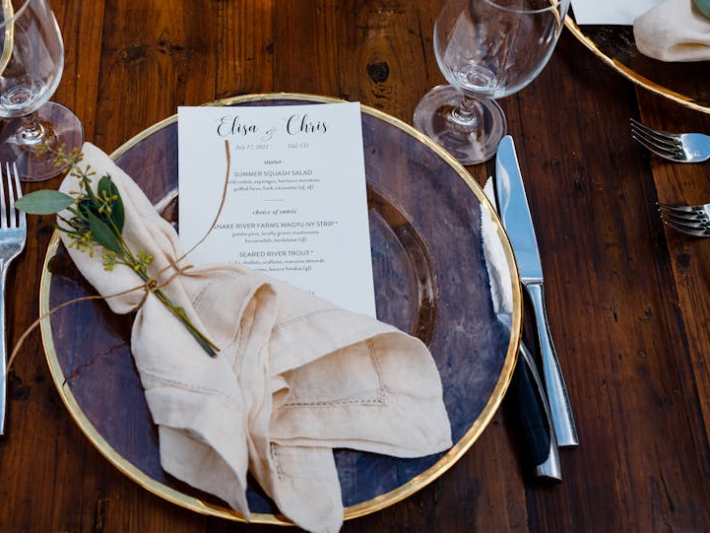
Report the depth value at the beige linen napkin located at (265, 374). 563 mm
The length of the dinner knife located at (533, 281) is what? 217 mm
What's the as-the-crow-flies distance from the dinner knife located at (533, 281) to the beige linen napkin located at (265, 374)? 211 mm
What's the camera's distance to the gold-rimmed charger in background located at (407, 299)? 626 mm
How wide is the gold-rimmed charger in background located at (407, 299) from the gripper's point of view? 311 mm
